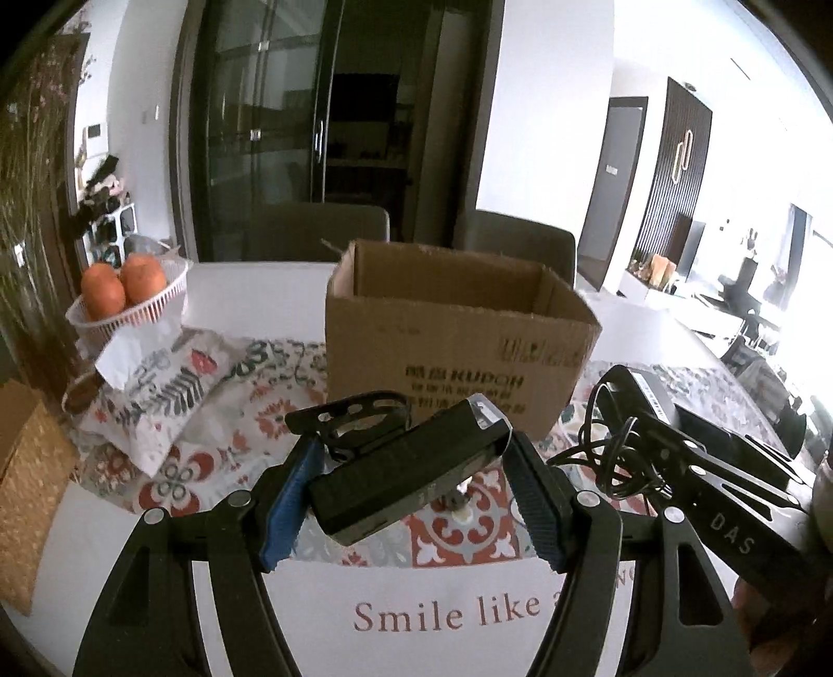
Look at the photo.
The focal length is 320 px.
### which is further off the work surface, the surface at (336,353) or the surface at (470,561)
The surface at (336,353) is higher.

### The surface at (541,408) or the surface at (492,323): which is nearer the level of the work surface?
It's the surface at (541,408).

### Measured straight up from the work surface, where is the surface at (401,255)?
Its height is 0.140 m.

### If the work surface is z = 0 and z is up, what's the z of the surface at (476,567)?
Its height is 0.000 m.

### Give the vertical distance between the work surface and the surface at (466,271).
It's 0.129 m up.

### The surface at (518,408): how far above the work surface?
It's 0.058 m up.

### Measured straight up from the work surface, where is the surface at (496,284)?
It's 0.117 m up.

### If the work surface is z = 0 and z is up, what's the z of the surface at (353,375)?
Its height is 0.082 m.

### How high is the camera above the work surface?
It's 0.263 m up.

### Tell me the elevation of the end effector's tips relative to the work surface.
The tips are 0.157 m up.

